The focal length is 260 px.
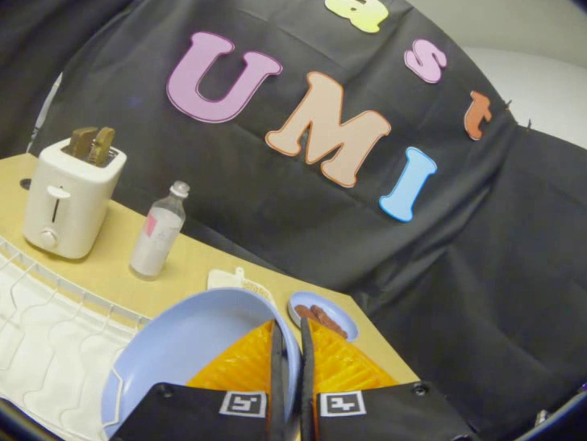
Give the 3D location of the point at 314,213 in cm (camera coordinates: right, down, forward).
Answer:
(6.9, -2.6, 88.4)

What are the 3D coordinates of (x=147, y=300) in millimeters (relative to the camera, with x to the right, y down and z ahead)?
(-247, 155, 381)

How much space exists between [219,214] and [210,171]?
0.16 meters

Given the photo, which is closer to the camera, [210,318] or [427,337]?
[210,318]

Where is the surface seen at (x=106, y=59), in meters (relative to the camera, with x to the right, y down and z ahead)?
(-0.595, -0.585, 0.512)

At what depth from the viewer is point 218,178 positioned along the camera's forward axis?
77.1cm

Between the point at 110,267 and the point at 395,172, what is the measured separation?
948 millimetres

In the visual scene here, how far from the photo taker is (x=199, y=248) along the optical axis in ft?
2.13

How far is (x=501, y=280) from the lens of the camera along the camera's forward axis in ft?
2.80

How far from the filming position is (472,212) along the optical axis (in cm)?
109.6

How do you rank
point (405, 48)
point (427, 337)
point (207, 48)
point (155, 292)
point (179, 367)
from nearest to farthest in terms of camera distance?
1. point (179, 367)
2. point (155, 292)
3. point (207, 48)
4. point (405, 48)
5. point (427, 337)

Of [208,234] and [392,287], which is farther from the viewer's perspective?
[392,287]

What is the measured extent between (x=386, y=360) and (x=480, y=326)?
604 mm

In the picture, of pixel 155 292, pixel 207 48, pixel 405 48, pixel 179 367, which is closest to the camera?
pixel 179 367

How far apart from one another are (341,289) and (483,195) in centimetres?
91.8

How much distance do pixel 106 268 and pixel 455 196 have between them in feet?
4.12

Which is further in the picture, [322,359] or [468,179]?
[468,179]

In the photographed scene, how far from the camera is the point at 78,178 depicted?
278 millimetres

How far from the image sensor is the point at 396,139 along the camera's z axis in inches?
35.30

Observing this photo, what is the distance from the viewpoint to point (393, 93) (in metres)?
0.84

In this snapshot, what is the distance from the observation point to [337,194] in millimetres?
885

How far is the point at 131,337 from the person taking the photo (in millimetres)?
275

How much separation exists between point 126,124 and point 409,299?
1.40 m
